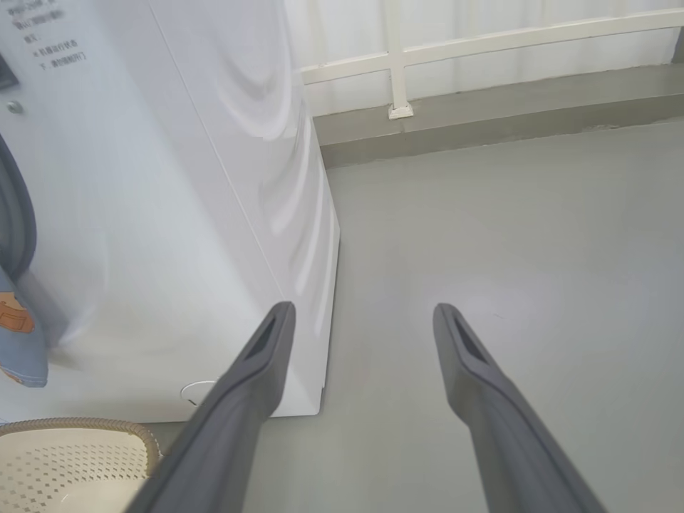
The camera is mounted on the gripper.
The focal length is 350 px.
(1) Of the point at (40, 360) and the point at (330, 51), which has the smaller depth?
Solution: the point at (40, 360)
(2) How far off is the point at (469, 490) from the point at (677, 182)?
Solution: ~79.9 cm
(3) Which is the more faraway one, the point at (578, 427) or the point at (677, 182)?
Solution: the point at (677, 182)
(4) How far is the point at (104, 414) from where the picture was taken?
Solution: ~48.6 cm
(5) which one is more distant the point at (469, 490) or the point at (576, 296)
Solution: the point at (576, 296)
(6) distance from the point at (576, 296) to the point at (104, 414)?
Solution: ~75.4 cm
